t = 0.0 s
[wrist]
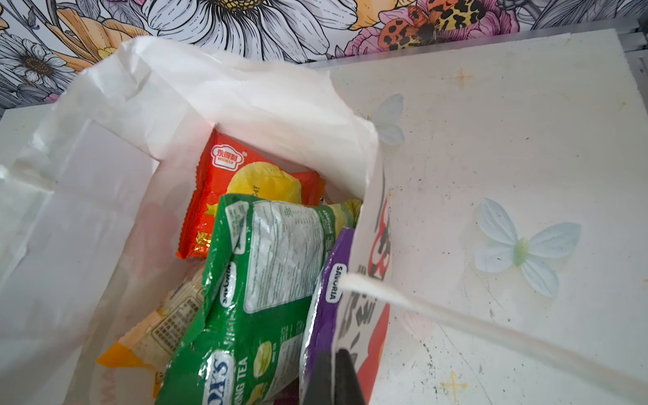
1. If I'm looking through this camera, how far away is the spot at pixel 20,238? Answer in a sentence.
Measured from the camera, the spot at pixel 20,238 is 0.125 metres away.
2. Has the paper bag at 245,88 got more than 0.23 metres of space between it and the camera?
No
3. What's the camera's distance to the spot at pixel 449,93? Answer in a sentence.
The camera sees the spot at pixel 449,93 at a depth of 0.391 metres.
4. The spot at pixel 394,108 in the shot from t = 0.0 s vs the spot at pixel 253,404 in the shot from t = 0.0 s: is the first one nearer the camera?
No
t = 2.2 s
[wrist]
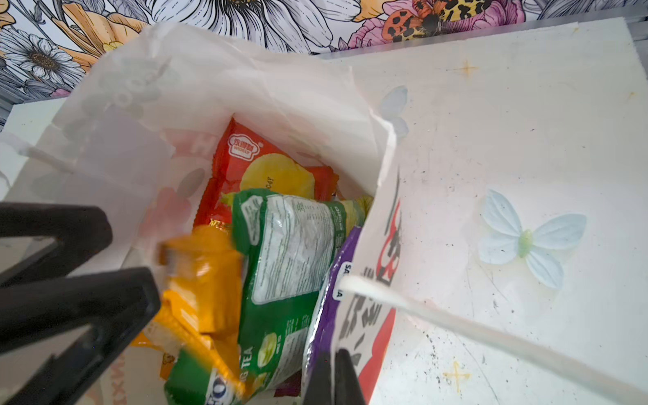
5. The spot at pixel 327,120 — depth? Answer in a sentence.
From the lens, the spot at pixel 327,120 is about 0.141 metres away.
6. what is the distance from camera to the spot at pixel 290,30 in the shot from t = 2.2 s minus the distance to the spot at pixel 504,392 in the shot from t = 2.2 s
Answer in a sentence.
Seen from the camera, the spot at pixel 290,30 in the shot from t = 2.2 s lies further off than the spot at pixel 504,392 in the shot from t = 2.2 s by about 0.187 metres.
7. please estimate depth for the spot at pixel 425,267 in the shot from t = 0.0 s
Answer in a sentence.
Measured from the camera, the spot at pixel 425,267 in the shot from t = 0.0 s is 0.320 metres away.
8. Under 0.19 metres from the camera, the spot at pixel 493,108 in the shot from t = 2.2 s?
No
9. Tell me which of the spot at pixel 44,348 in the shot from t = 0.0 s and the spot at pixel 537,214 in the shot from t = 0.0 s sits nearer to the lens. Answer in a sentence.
Weighing the spot at pixel 44,348 in the shot from t = 0.0 s against the spot at pixel 537,214 in the shot from t = 0.0 s for camera distance, the nearer is the spot at pixel 44,348 in the shot from t = 0.0 s.
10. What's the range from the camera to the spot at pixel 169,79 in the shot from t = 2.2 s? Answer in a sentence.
In camera coordinates, the spot at pixel 169,79 in the shot from t = 2.2 s has a depth of 0.151 metres.
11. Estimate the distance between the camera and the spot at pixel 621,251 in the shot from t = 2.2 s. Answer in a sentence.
The spot at pixel 621,251 in the shot from t = 2.2 s is at a depth of 0.278 metres.
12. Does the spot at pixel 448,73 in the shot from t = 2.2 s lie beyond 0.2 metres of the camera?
Yes
